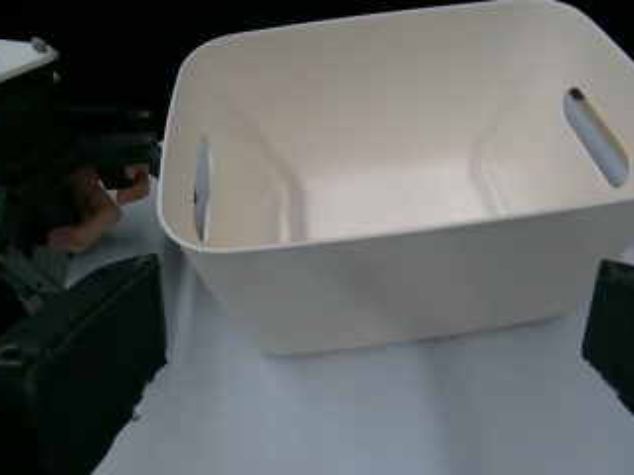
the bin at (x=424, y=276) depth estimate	21.7 centimetres
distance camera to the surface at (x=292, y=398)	29.2 centimetres
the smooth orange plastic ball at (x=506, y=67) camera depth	Not found
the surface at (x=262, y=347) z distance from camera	29.1 centimetres
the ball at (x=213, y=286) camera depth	Not in view
